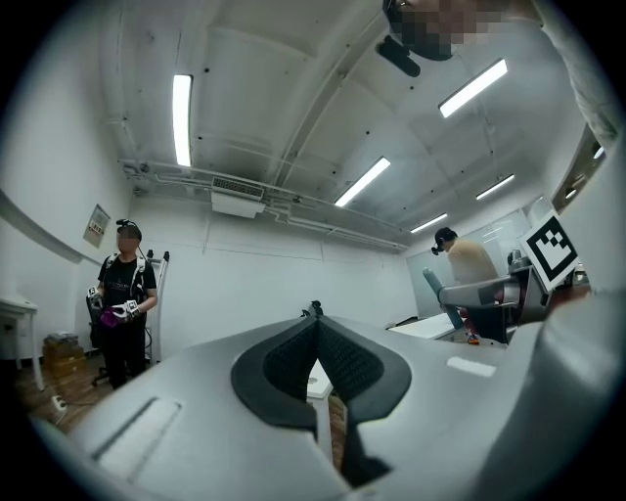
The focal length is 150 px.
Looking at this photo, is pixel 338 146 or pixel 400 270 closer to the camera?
pixel 338 146

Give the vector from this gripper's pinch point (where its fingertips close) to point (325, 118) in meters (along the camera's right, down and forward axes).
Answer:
(0.114, -1.734, 1.428)

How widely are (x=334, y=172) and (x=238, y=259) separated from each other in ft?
7.23

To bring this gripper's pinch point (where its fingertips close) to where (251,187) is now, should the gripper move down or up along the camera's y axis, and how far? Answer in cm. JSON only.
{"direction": "up", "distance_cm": 100.9}

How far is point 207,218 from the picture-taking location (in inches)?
83.96

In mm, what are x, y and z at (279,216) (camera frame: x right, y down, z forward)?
(-691, -618, 2721)

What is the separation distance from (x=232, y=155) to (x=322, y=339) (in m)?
2.65

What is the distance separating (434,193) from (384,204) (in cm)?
138.8

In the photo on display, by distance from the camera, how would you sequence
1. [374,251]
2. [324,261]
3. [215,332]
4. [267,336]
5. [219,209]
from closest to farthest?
[267,336] → [215,332] → [219,209] → [324,261] → [374,251]

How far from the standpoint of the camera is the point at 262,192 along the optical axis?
217.8cm

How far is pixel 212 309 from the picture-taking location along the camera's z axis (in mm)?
1735

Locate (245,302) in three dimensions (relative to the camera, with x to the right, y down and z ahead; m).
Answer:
(-1.039, 0.800, 2.015)

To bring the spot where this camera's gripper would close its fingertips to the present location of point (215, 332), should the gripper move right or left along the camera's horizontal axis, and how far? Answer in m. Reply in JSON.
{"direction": "left", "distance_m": 1.372}

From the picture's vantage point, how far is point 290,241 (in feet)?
9.33

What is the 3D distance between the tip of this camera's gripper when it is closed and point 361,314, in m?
3.38

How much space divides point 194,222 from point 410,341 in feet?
9.39

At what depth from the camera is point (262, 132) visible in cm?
165.5

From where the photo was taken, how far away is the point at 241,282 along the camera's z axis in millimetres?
2093

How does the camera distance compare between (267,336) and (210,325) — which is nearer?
(267,336)

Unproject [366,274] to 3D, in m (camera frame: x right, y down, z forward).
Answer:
(1.265, 0.632, 3.564)

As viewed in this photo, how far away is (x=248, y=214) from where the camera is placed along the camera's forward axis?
239.4 cm

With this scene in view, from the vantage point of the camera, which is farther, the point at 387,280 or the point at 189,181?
the point at 387,280

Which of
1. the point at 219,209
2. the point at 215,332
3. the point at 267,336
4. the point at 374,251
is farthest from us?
the point at 374,251

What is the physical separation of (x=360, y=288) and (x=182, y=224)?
12.177 feet

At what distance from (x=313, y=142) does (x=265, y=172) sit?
95.3cm

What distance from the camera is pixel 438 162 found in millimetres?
2194

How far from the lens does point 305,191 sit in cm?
288.0
